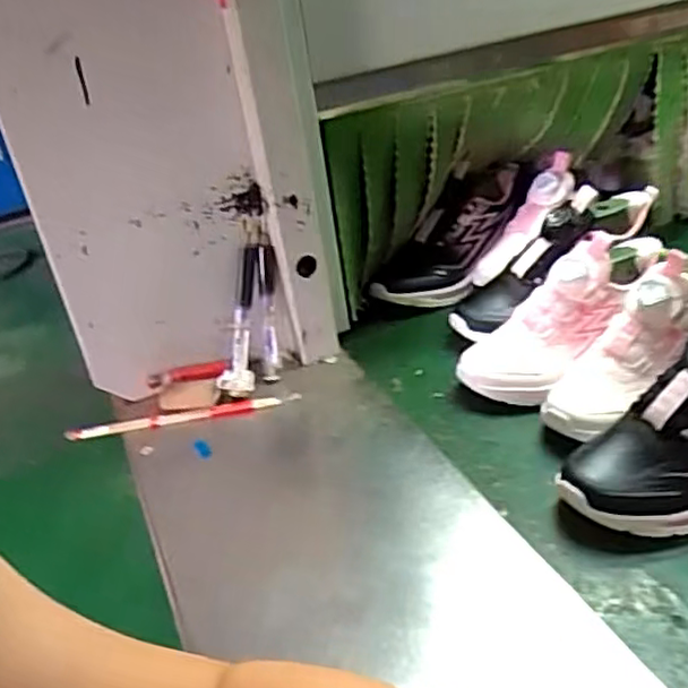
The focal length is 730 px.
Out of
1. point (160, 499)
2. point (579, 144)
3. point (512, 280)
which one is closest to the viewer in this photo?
point (160, 499)

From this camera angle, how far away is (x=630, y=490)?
1.733 feet

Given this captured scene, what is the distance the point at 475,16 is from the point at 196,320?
1.325ft

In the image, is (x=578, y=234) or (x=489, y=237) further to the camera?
(x=489, y=237)

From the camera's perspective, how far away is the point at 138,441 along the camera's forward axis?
674mm

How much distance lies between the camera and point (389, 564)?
511mm

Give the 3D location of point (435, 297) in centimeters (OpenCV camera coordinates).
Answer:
(10.4, -5.4, 83.7)

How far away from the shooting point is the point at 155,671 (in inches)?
11.87

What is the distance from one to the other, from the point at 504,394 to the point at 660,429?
167 mm

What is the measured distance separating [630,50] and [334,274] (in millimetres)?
393

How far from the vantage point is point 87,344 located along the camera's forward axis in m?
0.696

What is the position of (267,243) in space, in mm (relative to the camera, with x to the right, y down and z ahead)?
(-73, -96, 702)

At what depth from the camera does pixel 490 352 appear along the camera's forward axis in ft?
2.301

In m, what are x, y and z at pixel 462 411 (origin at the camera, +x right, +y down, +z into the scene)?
(0.113, 0.064, 0.701)

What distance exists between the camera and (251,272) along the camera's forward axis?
2.340ft

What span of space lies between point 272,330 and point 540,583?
1.155 ft

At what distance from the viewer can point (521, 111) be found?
80.6 cm

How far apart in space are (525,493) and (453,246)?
358 mm

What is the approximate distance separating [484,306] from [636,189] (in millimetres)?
208

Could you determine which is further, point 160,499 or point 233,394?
point 233,394

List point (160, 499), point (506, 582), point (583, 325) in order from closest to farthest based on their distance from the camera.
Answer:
point (506, 582) < point (160, 499) < point (583, 325)

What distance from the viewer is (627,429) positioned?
0.549 m

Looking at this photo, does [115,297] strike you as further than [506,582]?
Yes
